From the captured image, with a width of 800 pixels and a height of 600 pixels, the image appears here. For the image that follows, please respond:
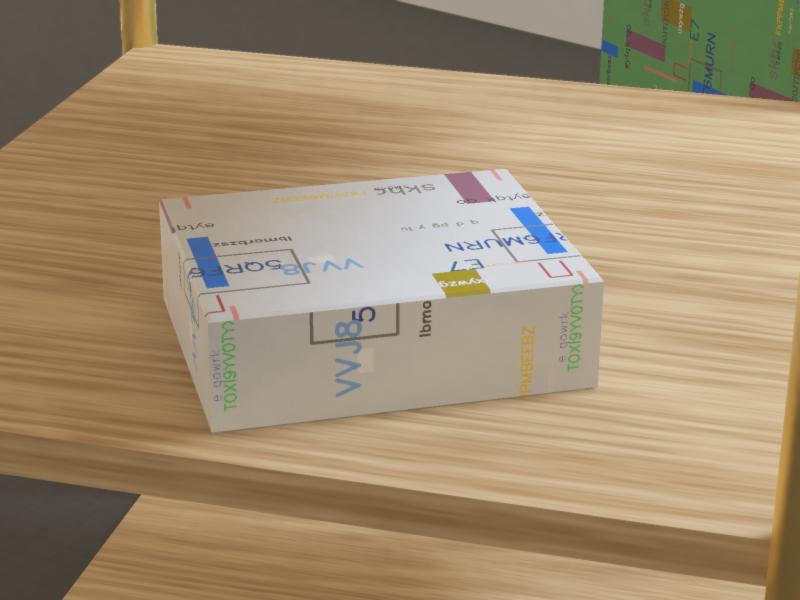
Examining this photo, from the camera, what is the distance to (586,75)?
4.051 m

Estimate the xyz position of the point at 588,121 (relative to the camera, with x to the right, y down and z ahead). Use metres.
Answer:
(0.063, -0.060, 0.632)

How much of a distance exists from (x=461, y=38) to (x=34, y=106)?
100.6 cm

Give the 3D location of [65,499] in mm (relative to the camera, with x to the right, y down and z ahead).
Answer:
(-138, 82, 783)

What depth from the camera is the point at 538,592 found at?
0.704 m

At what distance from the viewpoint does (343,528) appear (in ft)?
2.438

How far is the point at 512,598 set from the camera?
70.0 centimetres

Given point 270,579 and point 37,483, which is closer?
point 270,579

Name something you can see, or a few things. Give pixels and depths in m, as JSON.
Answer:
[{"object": "box", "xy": [375, 298], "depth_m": 0.434}]

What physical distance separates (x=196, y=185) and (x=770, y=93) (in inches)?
12.64

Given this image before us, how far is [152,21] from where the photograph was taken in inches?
27.57

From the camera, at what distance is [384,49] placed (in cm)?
420.5

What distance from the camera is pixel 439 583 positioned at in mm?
709

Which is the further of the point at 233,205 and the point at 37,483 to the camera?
the point at 37,483

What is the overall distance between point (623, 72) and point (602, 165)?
0.307 meters

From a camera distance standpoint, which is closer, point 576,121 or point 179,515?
point 576,121

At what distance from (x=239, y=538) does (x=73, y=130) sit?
0.634 ft

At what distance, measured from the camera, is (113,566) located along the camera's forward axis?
71.7 cm
